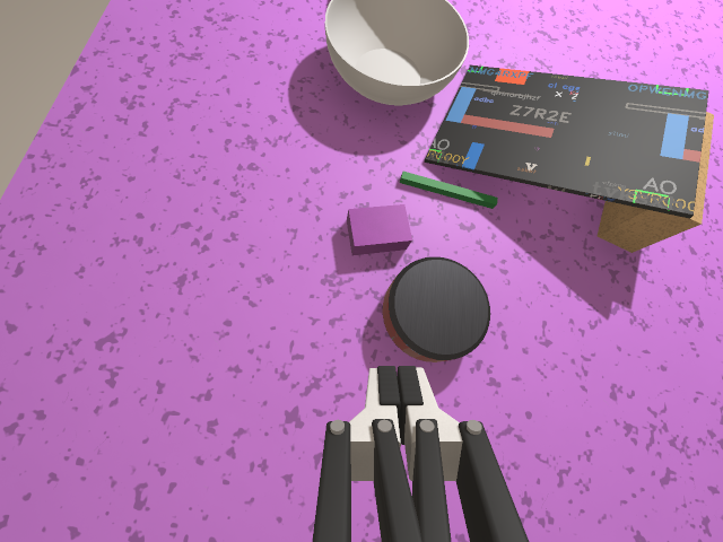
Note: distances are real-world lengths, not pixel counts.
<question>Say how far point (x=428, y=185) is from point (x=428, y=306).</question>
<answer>~13.1 cm</answer>
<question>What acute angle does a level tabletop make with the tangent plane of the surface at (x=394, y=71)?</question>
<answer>~0 deg</answer>
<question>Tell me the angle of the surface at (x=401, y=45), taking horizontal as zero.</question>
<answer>~34 deg</answer>
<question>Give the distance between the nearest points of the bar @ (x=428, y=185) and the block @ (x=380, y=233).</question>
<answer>~3.6 cm</answer>
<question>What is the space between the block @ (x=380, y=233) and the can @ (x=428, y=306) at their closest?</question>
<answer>~2.0 cm</answer>
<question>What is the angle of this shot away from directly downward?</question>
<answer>~19 deg</answer>
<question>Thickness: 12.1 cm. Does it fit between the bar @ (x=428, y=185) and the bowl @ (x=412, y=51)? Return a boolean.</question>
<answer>false</answer>
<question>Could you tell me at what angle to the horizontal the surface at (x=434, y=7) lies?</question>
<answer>~81 deg</answer>
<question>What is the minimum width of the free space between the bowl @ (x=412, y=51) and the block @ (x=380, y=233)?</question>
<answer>~10.6 cm</answer>
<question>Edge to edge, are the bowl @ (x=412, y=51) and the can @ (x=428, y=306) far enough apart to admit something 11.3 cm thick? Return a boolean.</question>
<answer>true</answer>
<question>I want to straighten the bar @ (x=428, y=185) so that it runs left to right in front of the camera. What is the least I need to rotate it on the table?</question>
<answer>~14 deg</answer>
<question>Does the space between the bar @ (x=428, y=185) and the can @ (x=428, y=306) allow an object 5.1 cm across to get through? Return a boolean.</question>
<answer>true</answer>
